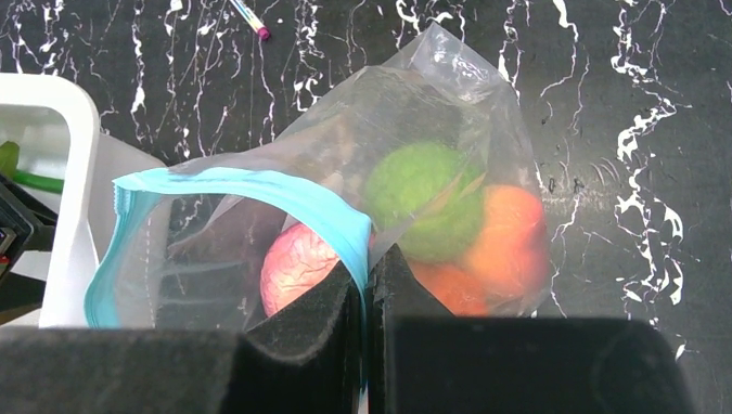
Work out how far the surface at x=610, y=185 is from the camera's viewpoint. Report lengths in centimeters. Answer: Approx. 38.4 cm
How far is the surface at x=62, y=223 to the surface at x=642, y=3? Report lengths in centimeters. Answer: Approx. 49.2 cm
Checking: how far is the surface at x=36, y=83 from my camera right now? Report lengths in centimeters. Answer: Approx. 34.2 cm
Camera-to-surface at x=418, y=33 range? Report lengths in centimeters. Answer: Approx. 43.7 cm
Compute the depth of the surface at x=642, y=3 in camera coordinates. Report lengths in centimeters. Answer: Approx. 39.5 cm
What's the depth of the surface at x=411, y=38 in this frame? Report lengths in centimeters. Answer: Approx. 43.8 cm
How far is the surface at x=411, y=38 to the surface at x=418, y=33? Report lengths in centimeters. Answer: Approx. 0.8 cm
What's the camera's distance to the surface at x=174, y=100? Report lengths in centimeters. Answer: Approx. 48.7 cm
